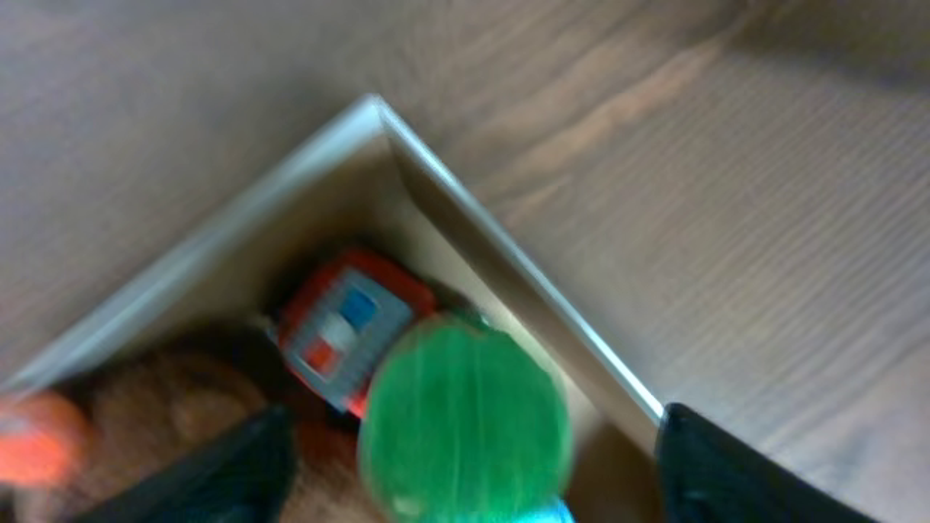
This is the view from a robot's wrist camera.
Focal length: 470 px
Query: Is the arm lined up on the green round toy, give or take 3 centimeters? Write 1 for yes and 0 for no.
Result: 1
Query: how far ahead of the gripper tips is the green round toy along its axis
(Unit: centimetres)
Result: 1.2 centimeters
